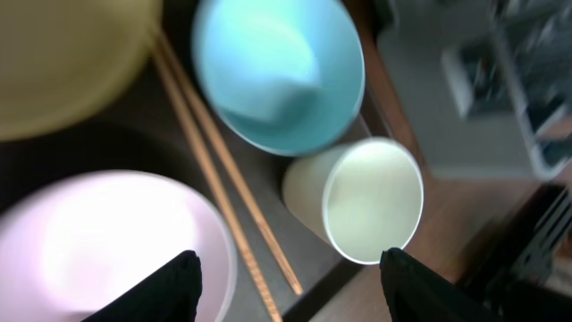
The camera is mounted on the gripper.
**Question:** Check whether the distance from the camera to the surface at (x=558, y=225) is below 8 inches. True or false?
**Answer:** False.

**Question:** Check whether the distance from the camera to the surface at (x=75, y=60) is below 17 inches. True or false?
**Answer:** True.

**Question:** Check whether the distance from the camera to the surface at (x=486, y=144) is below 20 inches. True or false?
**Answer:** True.

